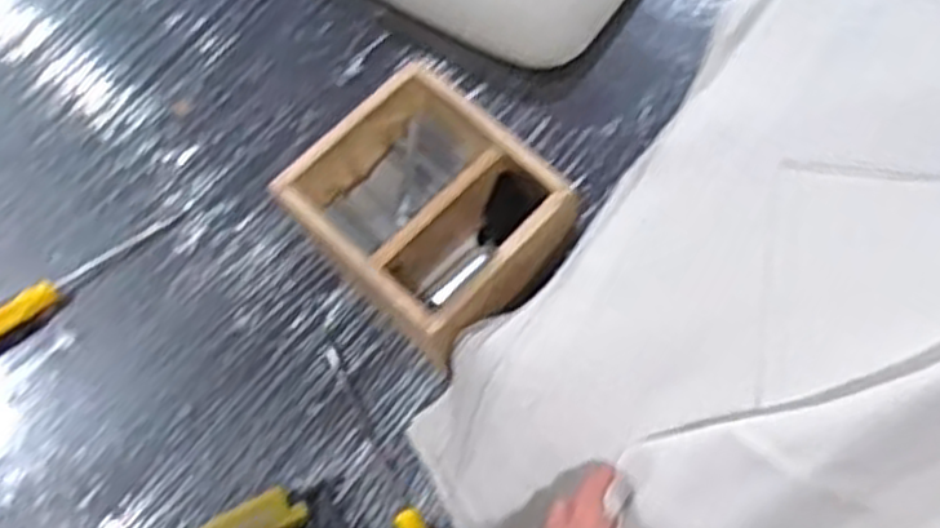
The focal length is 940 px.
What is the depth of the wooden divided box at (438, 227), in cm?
89.6
